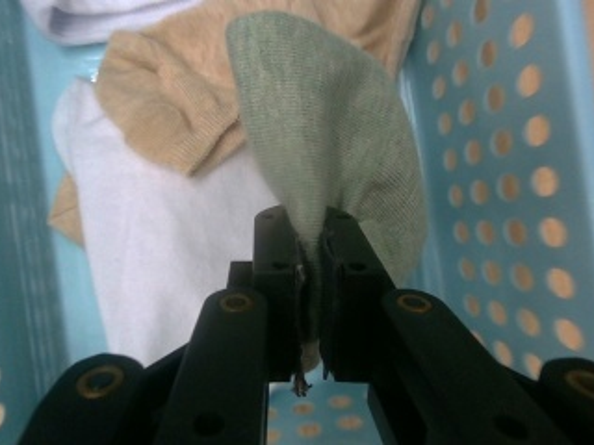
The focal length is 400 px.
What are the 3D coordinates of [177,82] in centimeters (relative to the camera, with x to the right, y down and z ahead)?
(-5.0, -5.8, 16.3)

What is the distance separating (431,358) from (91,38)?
18.3 centimetres

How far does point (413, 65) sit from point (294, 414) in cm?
15.6

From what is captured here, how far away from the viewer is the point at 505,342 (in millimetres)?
152

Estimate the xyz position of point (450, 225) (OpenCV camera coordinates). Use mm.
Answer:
(64, 1, 176)

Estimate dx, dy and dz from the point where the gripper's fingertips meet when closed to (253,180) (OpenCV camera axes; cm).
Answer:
(-1.7, -2.4, 5.3)

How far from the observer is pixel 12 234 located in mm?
165

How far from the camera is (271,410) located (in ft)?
0.529

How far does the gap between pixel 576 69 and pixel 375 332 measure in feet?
0.296

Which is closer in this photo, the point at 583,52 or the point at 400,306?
the point at 400,306

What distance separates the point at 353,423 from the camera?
0.151m

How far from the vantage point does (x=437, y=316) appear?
7.1 centimetres

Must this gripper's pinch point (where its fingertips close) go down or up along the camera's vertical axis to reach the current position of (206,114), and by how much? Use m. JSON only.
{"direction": "up", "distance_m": 0.049}

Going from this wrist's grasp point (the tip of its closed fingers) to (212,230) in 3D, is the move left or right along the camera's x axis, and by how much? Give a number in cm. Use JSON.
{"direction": "left", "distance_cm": 3.2}

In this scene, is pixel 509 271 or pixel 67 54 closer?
pixel 509 271

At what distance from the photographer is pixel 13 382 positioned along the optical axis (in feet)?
0.518

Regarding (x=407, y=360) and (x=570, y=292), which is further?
(x=570, y=292)

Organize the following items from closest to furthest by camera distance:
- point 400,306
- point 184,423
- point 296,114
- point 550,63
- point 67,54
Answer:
point 184,423
point 400,306
point 296,114
point 550,63
point 67,54

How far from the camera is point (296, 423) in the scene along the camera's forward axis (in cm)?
15.3

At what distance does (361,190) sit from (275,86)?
0.045 m

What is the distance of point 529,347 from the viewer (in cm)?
14.1

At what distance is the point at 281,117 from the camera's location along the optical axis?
0.313 feet

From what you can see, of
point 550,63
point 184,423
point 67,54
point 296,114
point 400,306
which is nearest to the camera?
point 184,423

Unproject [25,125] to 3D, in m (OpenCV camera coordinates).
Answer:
(-0.121, -0.044, 0.169)

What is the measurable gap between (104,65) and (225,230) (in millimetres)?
87

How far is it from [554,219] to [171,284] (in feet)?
0.421

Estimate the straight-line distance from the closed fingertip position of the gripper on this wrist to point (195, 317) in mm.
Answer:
64
